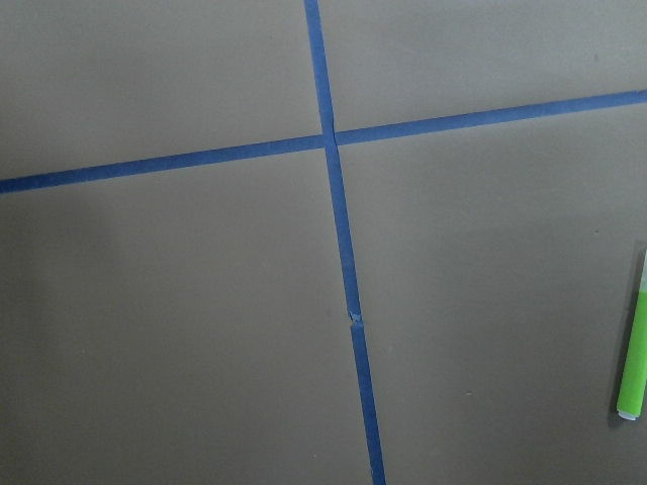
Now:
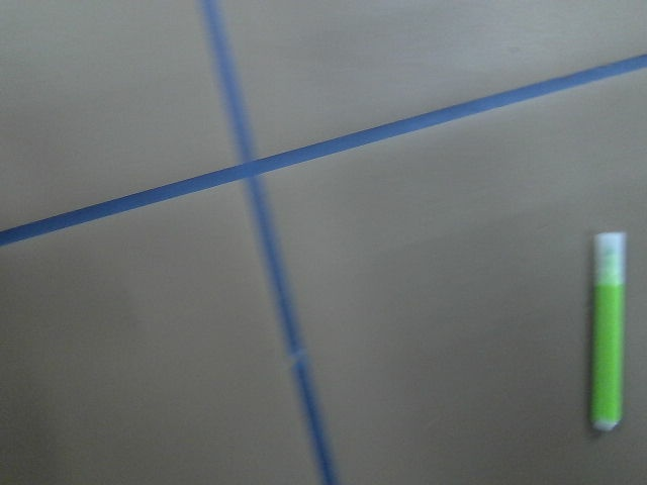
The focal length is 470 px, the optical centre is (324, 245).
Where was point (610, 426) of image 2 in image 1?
[630, 419]
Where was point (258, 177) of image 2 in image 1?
[337, 148]
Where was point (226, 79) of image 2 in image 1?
[319, 50]
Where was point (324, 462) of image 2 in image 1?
[364, 419]
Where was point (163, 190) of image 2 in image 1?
[247, 149]
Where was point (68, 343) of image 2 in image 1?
[143, 280]
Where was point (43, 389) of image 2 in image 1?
[116, 320]
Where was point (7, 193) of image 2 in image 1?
[100, 133]
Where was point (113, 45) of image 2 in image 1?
[215, 3]
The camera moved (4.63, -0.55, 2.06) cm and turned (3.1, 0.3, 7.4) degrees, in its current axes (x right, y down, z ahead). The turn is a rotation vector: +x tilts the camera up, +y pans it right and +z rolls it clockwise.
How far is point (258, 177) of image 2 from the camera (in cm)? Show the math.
Match in image 1: (337, 148)
Lens distortion: small
Corrected for the turn = (337, 148) rotated by (-3.1, -0.3, -7.4) degrees = (324, 173)
Disparity in x = 324 − 258 = 66 px
Pixels from centre = 324 − 324 = 0 px
Depth = (focal length × move right − pixels from centre × move ahead) / disparity = (470 × 4.63 − 0 × 2.06) / 66 = (2176.1 − 0) / 66 = 2176.1 / 66 = 33.0 cm
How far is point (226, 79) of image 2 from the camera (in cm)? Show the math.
Match in image 1: (319, 50)
Lens distortion: small
Corrected for the turn = (319, 50) rotated by (-3.1, -0.3, -7.4) degrees = (294, 81)
Disparity in x = 294 − 226 = 68 px
Pixels from centre = 294 − 324 = -30 px
Depth = (focal length × move right − pixels from centre × move ahead) / disparity = (470 × 4.63 − (-30) × 2.06) / 68 = (2176.1 − (-61.8)) / 68 = 2237.9 / 68 = 32.9 cm
